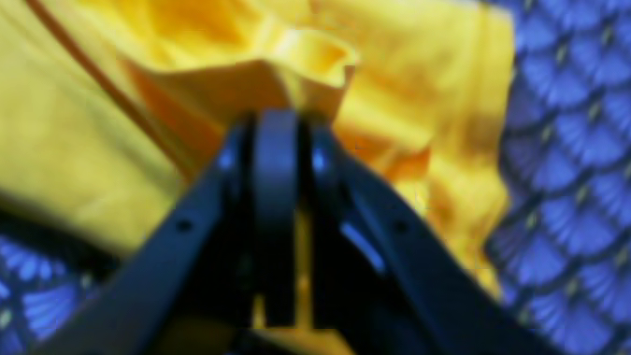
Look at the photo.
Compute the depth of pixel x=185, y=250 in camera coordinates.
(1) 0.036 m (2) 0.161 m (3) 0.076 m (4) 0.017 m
(3) 0.076 m
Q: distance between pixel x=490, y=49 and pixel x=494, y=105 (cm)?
2.0 cm.
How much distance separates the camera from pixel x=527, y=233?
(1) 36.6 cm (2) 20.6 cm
(2) 20.6 cm
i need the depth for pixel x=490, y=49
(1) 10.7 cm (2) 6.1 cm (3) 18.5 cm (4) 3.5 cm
(3) 18.5 cm
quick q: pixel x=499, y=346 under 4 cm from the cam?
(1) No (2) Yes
(1) No
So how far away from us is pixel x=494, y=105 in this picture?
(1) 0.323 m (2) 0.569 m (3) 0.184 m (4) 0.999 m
(3) 0.184 m
